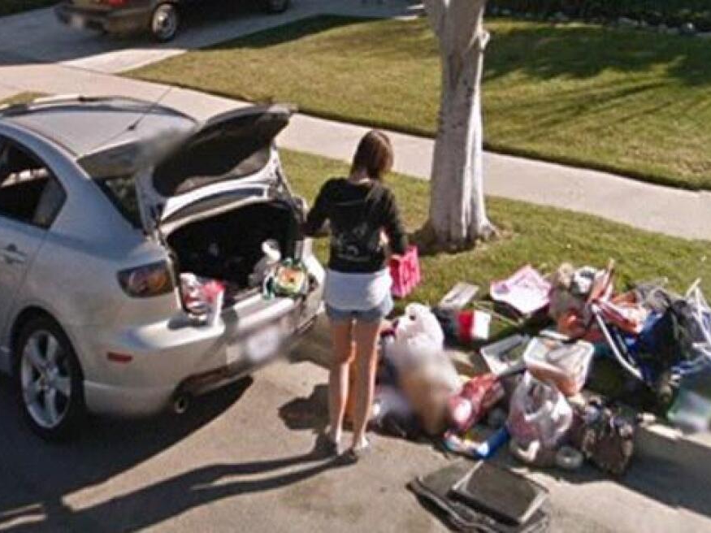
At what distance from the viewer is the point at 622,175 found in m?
7.76

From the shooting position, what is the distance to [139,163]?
14.0 ft

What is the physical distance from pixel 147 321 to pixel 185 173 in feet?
2.50

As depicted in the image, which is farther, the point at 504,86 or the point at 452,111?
the point at 504,86

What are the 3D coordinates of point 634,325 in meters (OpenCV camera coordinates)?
(1.46, 0.31, 4.74)

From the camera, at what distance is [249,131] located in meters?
4.43

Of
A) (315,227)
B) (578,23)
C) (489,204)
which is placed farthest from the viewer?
(578,23)

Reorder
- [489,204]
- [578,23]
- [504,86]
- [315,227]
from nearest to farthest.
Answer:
1. [315,227]
2. [489,204]
3. [504,86]
4. [578,23]

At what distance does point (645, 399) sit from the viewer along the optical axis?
4579 mm

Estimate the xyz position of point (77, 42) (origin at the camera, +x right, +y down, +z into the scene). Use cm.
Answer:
(-473, -381, 1507)

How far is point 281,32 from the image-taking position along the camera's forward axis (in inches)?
579

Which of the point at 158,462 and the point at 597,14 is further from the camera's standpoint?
the point at 597,14

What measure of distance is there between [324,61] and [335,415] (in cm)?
891

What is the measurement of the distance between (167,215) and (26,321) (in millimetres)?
962

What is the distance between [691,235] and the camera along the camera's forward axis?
6.50 meters

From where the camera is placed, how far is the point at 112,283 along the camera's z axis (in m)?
4.06

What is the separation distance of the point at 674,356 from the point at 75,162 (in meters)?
3.15

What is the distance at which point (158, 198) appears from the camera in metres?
4.22

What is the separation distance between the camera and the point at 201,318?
4261 millimetres

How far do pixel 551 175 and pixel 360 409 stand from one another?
423 cm

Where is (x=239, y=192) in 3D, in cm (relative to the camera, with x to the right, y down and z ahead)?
(-60, -39, 462)

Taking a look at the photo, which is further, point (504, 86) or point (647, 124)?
point (504, 86)

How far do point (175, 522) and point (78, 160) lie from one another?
182 cm
